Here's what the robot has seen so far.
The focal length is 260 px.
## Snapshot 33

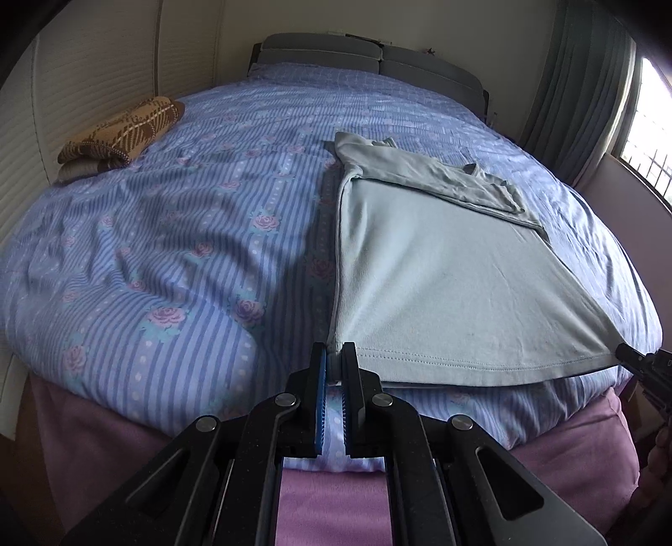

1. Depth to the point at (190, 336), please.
About 118 millimeters
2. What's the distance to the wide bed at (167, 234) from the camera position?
About 195 millimeters
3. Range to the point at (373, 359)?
About 139 millimeters
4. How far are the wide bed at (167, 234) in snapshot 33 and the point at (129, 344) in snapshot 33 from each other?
About 131 millimeters
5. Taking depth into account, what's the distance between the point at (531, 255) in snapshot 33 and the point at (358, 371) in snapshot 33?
About 269 millimeters
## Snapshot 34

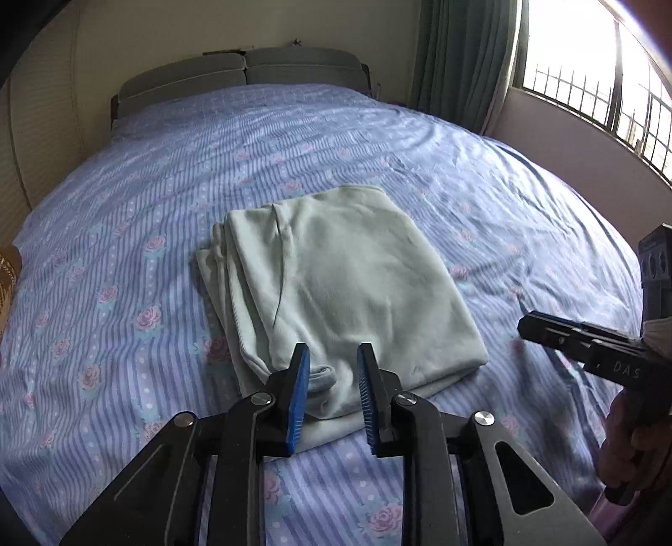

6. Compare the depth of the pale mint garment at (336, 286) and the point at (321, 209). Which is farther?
The point at (321, 209)
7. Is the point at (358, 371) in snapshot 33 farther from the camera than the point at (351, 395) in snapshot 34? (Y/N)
N
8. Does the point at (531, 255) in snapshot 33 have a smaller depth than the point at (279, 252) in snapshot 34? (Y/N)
N
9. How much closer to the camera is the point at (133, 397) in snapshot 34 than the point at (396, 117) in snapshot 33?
387 millimeters
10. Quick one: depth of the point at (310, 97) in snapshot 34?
About 1045 millimeters
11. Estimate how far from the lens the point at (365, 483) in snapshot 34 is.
About 104 millimeters
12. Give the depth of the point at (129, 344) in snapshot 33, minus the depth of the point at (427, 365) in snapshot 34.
-44 millimeters
